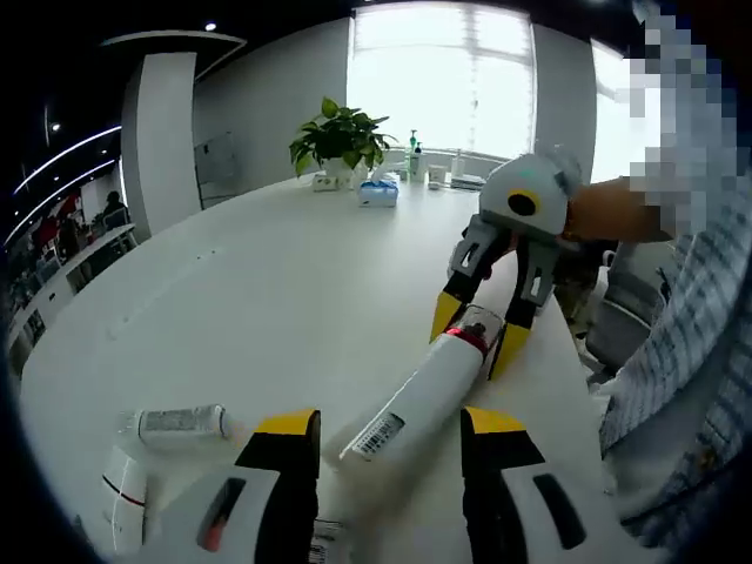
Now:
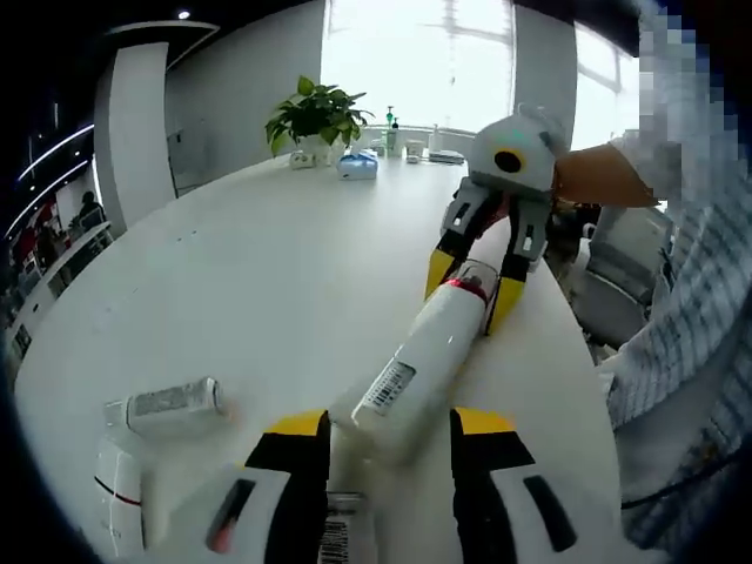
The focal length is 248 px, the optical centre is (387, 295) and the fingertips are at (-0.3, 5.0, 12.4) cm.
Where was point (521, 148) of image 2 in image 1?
[535, 191]
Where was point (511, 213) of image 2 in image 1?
[520, 254]
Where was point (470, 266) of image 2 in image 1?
[474, 312]
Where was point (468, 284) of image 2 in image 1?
[468, 334]
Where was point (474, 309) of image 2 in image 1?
[473, 359]
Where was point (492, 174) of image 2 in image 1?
[504, 215]
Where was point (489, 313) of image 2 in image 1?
[491, 360]
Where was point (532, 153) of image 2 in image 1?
[547, 195]
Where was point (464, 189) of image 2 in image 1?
[474, 227]
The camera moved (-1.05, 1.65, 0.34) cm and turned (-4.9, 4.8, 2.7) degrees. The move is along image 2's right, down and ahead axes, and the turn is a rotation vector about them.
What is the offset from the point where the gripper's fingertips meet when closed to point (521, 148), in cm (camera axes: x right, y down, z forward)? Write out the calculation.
In image 1: (535, 191)
Lens distortion: too large to triangulate
Depth by eye ≈ 14.7 cm
Right of the camera ≈ 10.4 cm
Down from the camera ≈ -11.5 cm
From the fingertips = (right, down, depth) − fingertips = (10.4, -11.5, 14.7) − (-0.3, 5.0, 12.4) = (10.7, -16.5, 2.3) cm
Would the fingertips close on that exact spot? no
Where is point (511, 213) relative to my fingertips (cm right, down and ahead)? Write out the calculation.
In image 1: (520, 254)
Lens distortion: too large to triangulate
Depth by eye ≈ 20.9 cm
Right of the camera ≈ 12.1 cm
Down from the camera ≈ -8.0 cm
From the fingertips = (right, down, depth) − fingertips = (12.1, -8.0, 20.9) − (-0.3, 5.0, 12.4) = (12.4, -13.0, 8.5) cm
Would the fingertips close on that exact spot? no
